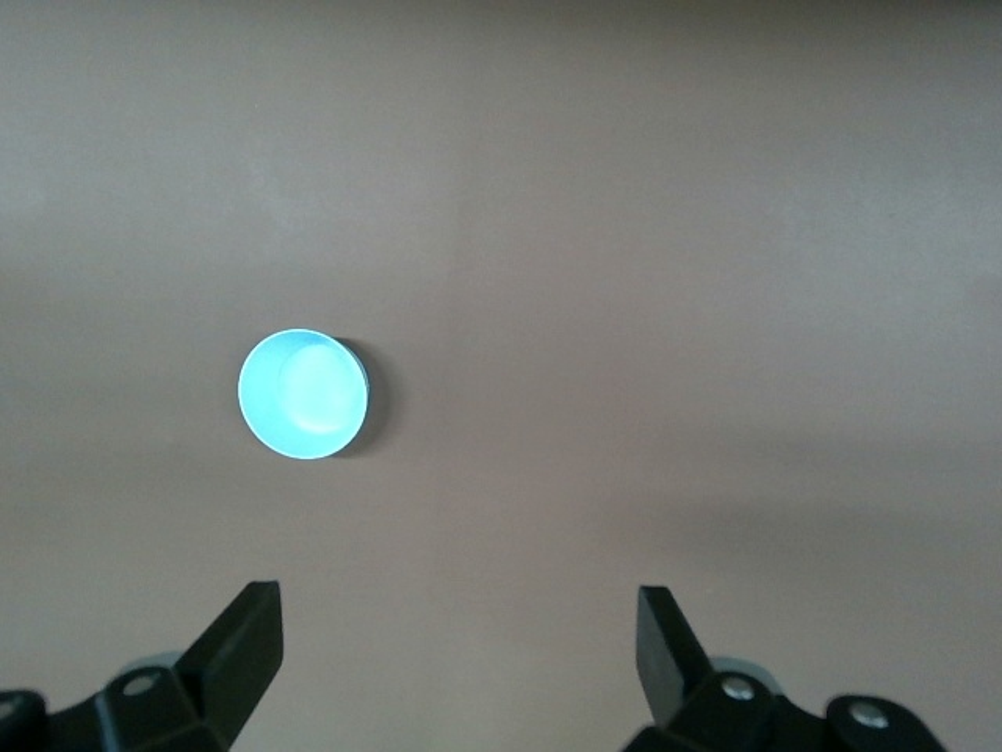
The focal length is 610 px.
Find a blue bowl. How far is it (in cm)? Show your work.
Pixel: (302, 392)
Opposite edges: (256, 346), (350, 440)
Apparent size = √((350 − 256)² + (440 − 346)²) = 133 px
True size ≈ 12.0 cm
Depth = focal length × true size ÷ apparent size = 610 × 12.0 ÷ 133 = 55.0 cm
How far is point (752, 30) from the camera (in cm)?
51.3
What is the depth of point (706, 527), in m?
0.58
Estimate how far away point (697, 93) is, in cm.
52.4
